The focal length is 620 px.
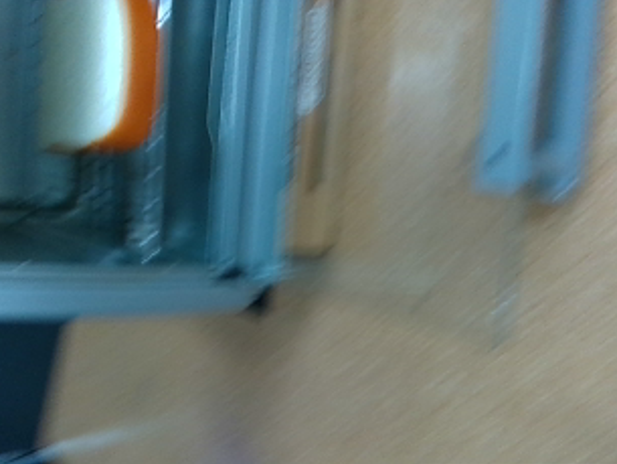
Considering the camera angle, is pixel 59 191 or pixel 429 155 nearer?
pixel 429 155

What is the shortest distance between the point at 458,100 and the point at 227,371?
307 mm

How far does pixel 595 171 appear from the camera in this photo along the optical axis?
0.299m

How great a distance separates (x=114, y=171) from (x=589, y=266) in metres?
0.372

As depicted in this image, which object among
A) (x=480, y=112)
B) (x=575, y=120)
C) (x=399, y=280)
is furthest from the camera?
(x=399, y=280)

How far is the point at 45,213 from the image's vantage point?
52.1 centimetres

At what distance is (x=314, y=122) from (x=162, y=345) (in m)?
0.320

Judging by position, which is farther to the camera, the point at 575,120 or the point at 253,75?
the point at 253,75

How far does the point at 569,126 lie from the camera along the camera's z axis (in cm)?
28.6

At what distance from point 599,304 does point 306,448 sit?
249 millimetres

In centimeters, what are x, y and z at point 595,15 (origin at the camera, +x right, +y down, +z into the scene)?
(13.5, -10.2, 29.1)

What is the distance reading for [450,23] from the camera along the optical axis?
365mm

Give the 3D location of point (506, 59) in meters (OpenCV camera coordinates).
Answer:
(0.085, -0.074, 0.267)

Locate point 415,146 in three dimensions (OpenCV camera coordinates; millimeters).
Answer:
(66, -52, 381)

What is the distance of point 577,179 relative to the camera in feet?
0.943

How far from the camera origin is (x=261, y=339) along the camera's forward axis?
49.8 cm

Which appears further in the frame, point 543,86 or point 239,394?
point 239,394

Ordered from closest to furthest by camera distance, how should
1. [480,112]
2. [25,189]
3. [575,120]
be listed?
1. [575,120]
2. [480,112]
3. [25,189]

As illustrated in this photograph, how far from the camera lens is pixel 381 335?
0.401m

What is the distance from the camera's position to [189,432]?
1.917ft

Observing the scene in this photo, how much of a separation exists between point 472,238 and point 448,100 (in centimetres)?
8.3

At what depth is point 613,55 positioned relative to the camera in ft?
0.968

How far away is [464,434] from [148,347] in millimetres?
386
